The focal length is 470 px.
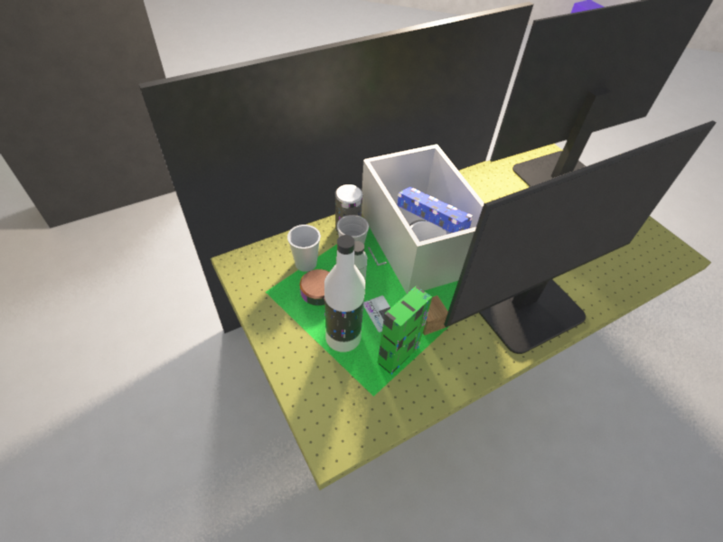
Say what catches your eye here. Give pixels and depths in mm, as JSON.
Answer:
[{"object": "card", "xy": [377, 311], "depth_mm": 1054}, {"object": "can", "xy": [348, 202], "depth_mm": 1105}, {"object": "bottle", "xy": [344, 299], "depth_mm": 841}, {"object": "box", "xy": [434, 210], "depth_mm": 1071}]

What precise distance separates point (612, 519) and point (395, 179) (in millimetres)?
1224

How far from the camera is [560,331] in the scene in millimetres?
1031

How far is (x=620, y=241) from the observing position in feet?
3.385

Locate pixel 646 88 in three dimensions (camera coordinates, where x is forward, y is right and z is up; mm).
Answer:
(1276, 780, 501)

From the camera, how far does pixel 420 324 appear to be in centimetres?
90.8

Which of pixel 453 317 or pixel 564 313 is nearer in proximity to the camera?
pixel 453 317

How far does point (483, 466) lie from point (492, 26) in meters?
1.361

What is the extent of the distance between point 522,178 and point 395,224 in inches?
21.36

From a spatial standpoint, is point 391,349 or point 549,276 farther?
point 549,276

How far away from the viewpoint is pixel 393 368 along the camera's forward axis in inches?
37.00

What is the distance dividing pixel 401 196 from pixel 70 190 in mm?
1614

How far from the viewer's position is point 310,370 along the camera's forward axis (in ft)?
3.130

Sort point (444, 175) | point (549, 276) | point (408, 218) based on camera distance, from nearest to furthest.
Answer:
1. point (549, 276)
2. point (444, 175)
3. point (408, 218)

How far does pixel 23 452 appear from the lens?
4.824ft

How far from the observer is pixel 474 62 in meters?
1.445

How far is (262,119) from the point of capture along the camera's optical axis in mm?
1210

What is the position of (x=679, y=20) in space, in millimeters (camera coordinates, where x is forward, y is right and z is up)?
(1131, 771, 609)
